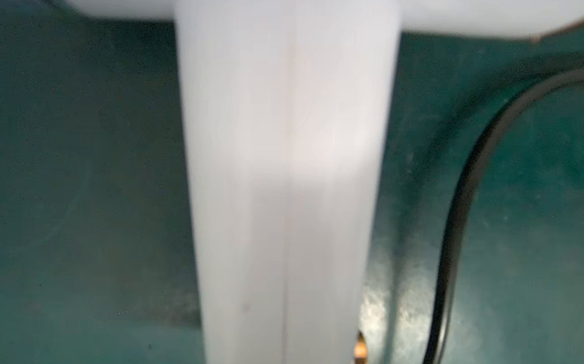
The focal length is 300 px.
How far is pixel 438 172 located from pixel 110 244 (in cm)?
11.0

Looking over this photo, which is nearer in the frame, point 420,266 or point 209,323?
point 209,323

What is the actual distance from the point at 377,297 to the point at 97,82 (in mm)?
111

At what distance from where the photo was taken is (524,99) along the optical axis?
0.311 feet

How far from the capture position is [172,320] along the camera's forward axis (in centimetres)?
10.5

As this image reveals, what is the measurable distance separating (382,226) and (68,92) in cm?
10.5

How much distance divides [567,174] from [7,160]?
0.583 ft

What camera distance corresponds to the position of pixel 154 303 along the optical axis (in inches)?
4.07

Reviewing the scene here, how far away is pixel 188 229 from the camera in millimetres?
99

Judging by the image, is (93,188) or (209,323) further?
(93,188)

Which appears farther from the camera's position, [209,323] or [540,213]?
[540,213]

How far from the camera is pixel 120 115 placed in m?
0.092

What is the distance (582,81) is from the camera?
9.6 centimetres

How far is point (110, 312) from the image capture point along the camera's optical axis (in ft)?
0.339

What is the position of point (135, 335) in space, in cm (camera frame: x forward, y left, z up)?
(10.6, 5.8, -5.3)

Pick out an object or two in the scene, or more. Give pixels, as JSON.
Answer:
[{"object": "cord", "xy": [451, 234]}]

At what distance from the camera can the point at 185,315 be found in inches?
4.13

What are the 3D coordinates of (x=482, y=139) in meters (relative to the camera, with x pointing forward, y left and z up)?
(0.097, -0.058, 0.012)
